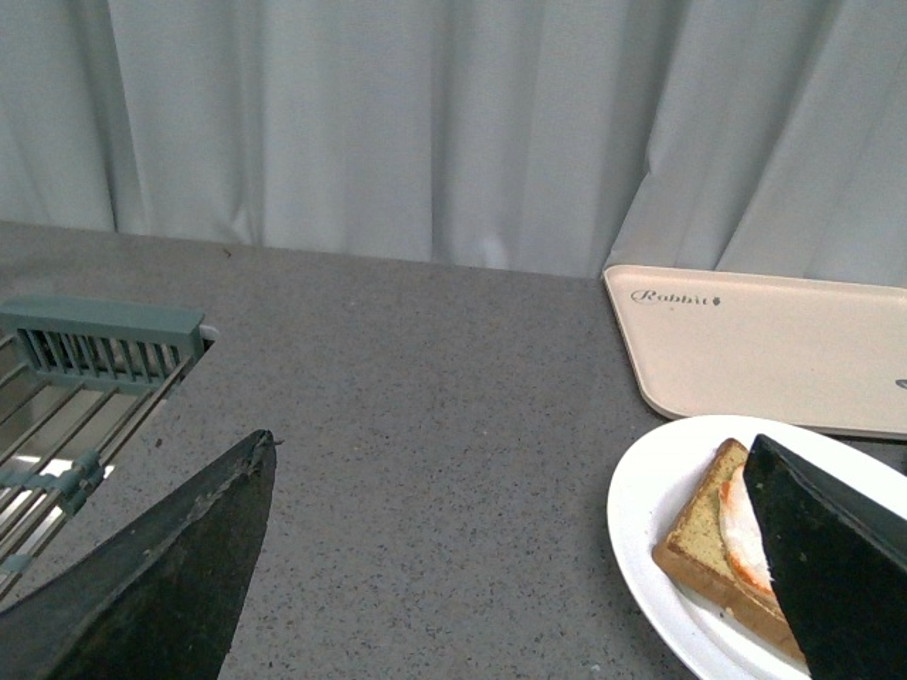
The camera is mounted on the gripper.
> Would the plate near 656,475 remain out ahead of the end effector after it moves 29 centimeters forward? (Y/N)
N
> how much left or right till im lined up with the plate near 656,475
Best guess: 0.125 meters right.
